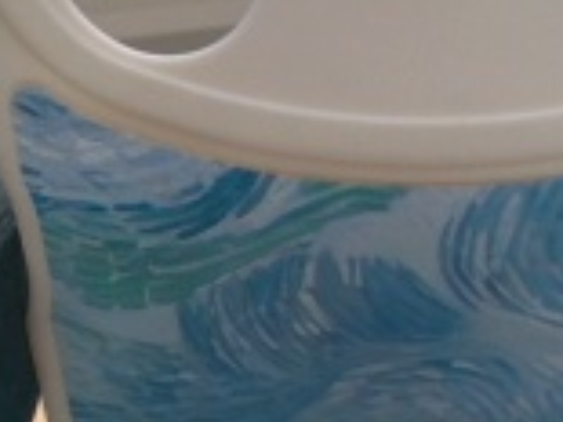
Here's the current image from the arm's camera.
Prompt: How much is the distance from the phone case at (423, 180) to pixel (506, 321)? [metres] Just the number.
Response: 0.018

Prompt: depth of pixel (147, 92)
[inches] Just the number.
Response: 2.5

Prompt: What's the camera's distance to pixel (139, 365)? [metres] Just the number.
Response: 0.078

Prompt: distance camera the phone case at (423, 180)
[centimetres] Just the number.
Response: 6.5

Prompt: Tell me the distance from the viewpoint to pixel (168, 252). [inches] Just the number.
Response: 2.8

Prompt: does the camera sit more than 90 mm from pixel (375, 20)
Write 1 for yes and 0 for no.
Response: 0

